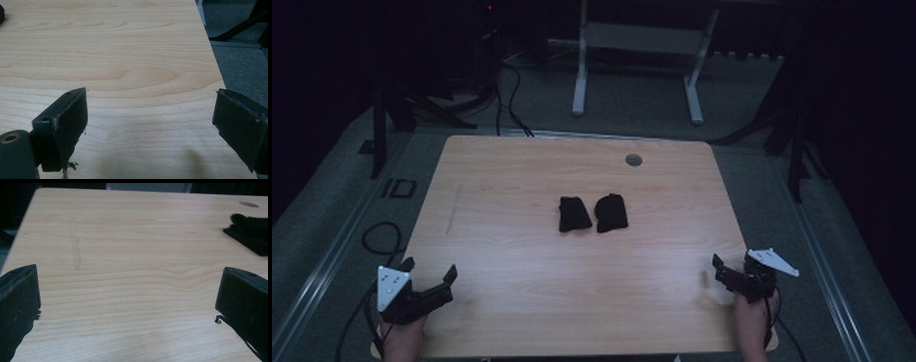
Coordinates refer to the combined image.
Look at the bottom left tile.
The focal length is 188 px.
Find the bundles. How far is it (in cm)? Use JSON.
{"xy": [263, 231], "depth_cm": 27.9}
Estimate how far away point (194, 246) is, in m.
0.284
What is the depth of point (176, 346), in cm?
14.8
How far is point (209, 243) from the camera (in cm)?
29.5
